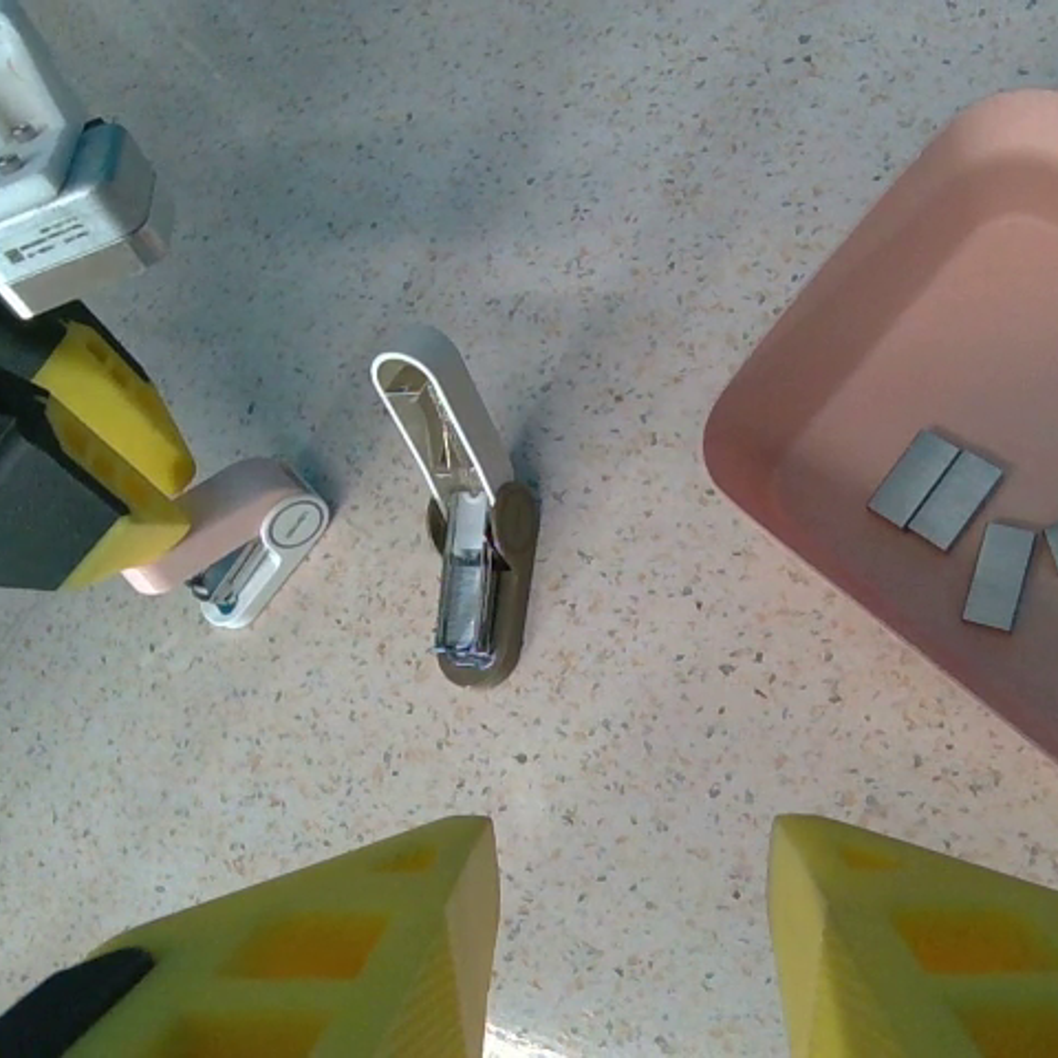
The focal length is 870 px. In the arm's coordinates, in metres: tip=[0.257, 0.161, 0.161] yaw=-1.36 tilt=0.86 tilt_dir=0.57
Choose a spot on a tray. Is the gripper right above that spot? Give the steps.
Tray: pixel (792, 452)
Going straight down, the gripper lands at: (851, 841)
Gap right in the image ≈ -0.007 m
Gap up in the image ≈ 0.109 m
Image right, in the arm's axes = (cos(yaw), sin(yaw)) = (cos(-1.36), sin(-1.36)) = (0.209, -0.978)
Image up, in the arm's axes = (-sin(yaw), cos(yaw)) = (0.978, 0.209)
Move = gap right × image right + gap up × image up = -0.007 × (0.209, -0.978) + 0.109 × (0.978, 0.209) = (0.105, 0.030) m
New position = tip + move = (0.257, 0.161) + (0.105, 0.030) = (0.362, 0.191) m
Length of the move = √(0.105² + 0.030²) = 0.109 m
Lined up (within 0.02 m)? 0.109 ≥ 0.02, so no
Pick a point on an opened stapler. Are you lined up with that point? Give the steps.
Opened stapler: pixel (463, 583)
Going straight down, the gripper lands at: (851, 841)
Gap right in the image ≈ -0.110 m
Gap up in the image ≈ 0.078 m
Image right, in the arm's axes = (cos(yaw), sin(yaw)) = (cos(-1.36), sin(-1.36)) = (0.209, -0.978)
Image up, in the arm's axes = (-sin(yaw), cos(yaw)) = (0.978, 0.209)
Move = gap right × image right + gap up × image up = -0.110 × (0.209, -0.978) + 0.078 × (0.978, 0.209) = (0.053, 0.124) m
New position = tip + move = (0.257, 0.161) + (0.053, 0.124) = (0.310, 0.285) m
Length of the move = √(0.053² + 0.124²) = 0.135 m
Lined up (within 0.02 m)? 0.135 ≥ 0.02, so no
